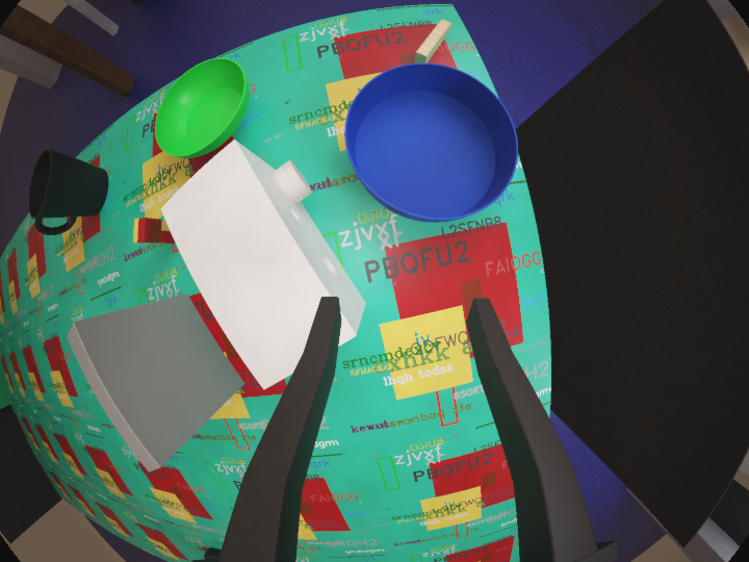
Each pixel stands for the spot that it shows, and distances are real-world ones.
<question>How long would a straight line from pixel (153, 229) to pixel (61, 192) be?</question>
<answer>About 0.148m.</answer>
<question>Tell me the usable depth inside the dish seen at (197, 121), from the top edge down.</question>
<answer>About 0.030m.</answer>
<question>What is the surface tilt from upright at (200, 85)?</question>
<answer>About 36°.</answer>
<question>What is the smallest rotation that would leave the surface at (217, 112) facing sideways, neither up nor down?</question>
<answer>About 90°.</answer>
